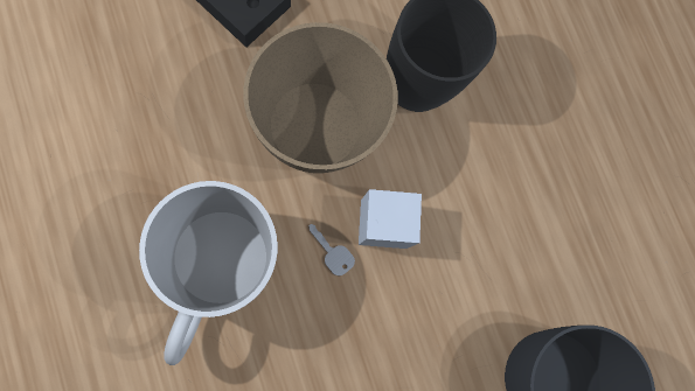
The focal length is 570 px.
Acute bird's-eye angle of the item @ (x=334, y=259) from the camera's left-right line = 50°
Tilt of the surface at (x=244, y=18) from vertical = 90°
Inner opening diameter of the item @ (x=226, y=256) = 7.9cm
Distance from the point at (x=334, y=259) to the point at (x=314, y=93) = 13.4cm
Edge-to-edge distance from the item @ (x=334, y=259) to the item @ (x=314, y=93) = 4.0cm
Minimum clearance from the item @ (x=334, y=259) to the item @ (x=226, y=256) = 3.3cm
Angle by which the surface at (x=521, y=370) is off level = 85°
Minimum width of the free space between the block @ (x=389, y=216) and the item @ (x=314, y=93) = 2.1cm
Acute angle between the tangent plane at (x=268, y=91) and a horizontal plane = 76°
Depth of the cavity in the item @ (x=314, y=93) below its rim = 6.9cm
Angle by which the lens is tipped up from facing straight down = 13°
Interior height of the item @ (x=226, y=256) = 7.3cm
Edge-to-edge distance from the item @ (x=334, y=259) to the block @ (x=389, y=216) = 0.9cm
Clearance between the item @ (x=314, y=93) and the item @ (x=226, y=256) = 3.2cm
